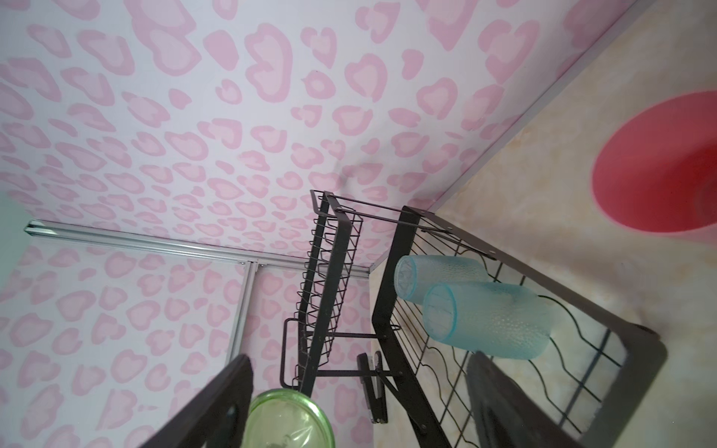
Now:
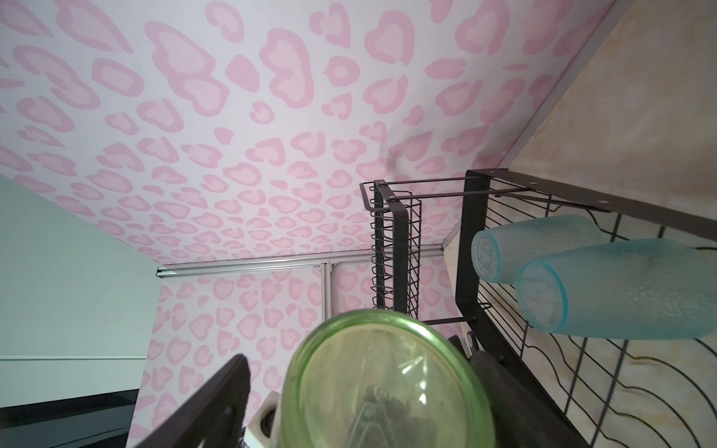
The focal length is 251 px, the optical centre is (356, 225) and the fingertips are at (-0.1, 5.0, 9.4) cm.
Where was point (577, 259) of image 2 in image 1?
[469, 288]
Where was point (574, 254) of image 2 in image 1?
[468, 284]
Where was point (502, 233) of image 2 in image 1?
[421, 260]
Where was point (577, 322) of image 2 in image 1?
[460, 334]
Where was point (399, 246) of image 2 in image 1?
[337, 252]
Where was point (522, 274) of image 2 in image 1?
[430, 293]
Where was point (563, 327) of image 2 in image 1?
[451, 337]
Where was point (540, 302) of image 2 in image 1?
[439, 316]
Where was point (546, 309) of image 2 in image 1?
[442, 322]
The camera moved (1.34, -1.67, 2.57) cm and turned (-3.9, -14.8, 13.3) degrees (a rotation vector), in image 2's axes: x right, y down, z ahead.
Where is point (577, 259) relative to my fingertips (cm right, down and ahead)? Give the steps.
In image 1: (469, 288)
Lens distortion: small, but non-square pixels can throw off triangulation
Depth ≈ 20.4 cm
Right of the camera ≈ 18.1 cm
Down from the camera ≈ 2.6 cm
From the fingertips = (right, down, depth) − fingertips = (18.1, 2.6, 20.4) − (-0.1, 5.0, 9.4) = (18.2, -2.4, 11.0) cm
Would the fingertips close on that exact spot? no
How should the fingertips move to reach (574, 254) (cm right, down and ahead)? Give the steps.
In image 1: (468, 284)
Lens distortion: small, but non-square pixels can throw off triangulation
Depth ≈ 21.0 cm
Right of the camera ≈ 18.3 cm
Down from the camera ≈ 2.2 cm
From the fingertips = (right, down, depth) − fingertips = (18.3, 2.2, 21.0) − (-0.1, 5.0, 9.4) = (18.4, -2.8, 11.6) cm
Would the fingertips close on that exact spot? no
